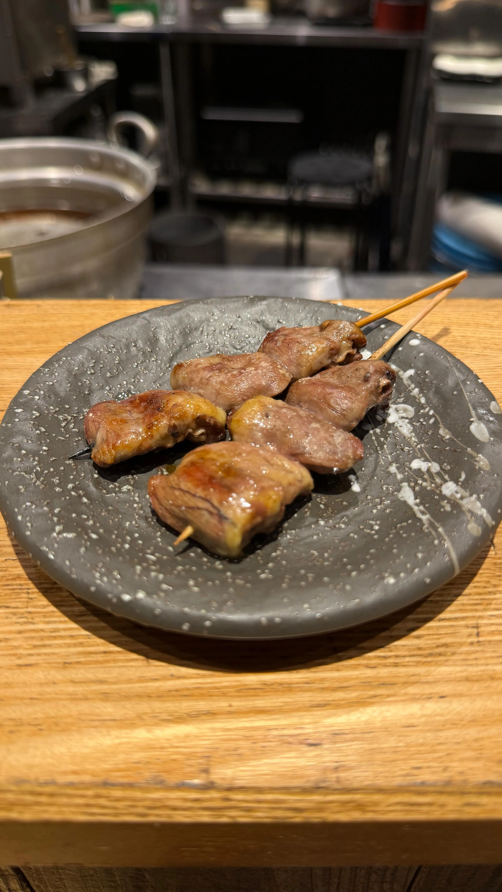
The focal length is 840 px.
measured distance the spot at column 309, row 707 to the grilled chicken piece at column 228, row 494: 6 cm.
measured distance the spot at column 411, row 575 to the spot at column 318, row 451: 6 cm.
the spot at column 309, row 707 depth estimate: 23 cm.
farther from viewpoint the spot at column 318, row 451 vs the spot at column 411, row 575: The spot at column 318, row 451.
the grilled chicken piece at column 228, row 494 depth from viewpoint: 25 cm.
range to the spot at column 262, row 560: 25 cm.
